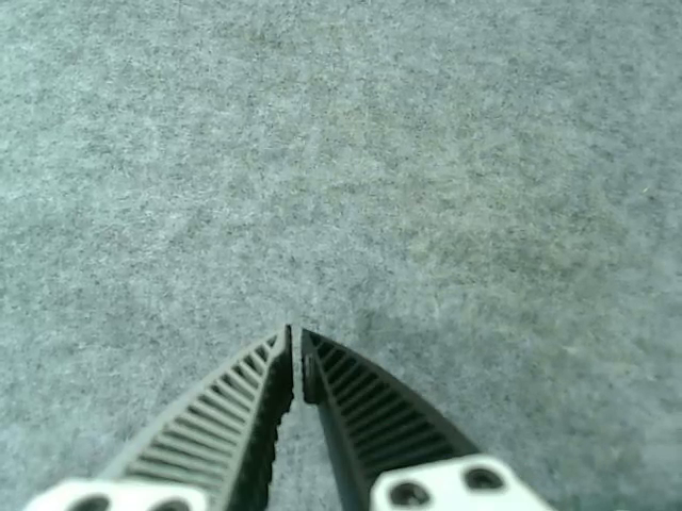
Q1. Guess how far the spot at (x=368, y=168) is from the lens.
A1. about 20.0 cm

Q2. how far away is the spot at (x=412, y=69) from the camera in this shot
A2. about 20.9 cm

Q3. How far apart, point to point, are the spot at (x=434, y=323) and the spot at (x=368, y=168)?
A3. about 6.8 cm

Q4. What's the distance to the spot at (x=434, y=323) from the camera position?
A4. about 18.6 cm

Q5. Tell me if the spot at (x=621, y=396) is beyond 40 cm from the camera. Write 1 for yes and 0 for no.
A5. 0

Q6. How far does the camera sit from the spot at (x=663, y=478)?
A6. about 17.7 cm

Q7. What is the distance between the camera and the spot at (x=633, y=132)?
A7. about 20.3 cm

Q8. How far away does the spot at (x=578, y=330) sit from the point where this was shot?
A8. about 18.5 cm

